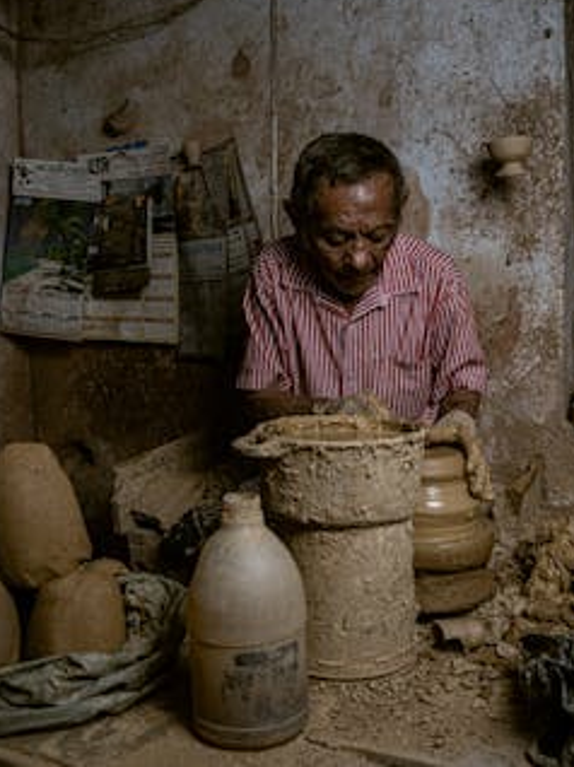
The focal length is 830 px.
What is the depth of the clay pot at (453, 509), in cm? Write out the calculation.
Edge pixels: (450, 445), (450, 573)
True span ≈ 32.0 cm
Span in the image = 573 - 445 = 128 px
Depth = focal length × true span / span in the image = 830 × 32.0 / 128 = 207.5 cm
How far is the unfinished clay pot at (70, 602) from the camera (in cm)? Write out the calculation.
Edge pixels: (29, 617), (125, 616)
True span ≈ 22.0 cm
Span in the image = √((125 - 29)² + (617 - 616)²) = 96 px
Depth = focal length × true span / span in the image = 830 × 22.0 / 96 = 190.2 cm
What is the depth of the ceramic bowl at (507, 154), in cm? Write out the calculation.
Edge pixels: (487, 148), (532, 148)
True span ≈ 16.9 cm
Span in the image = 532 - 487 = 45 px
Depth = focal length × true span / span in the image = 830 × 16.9 / 45 = 311.7 cm
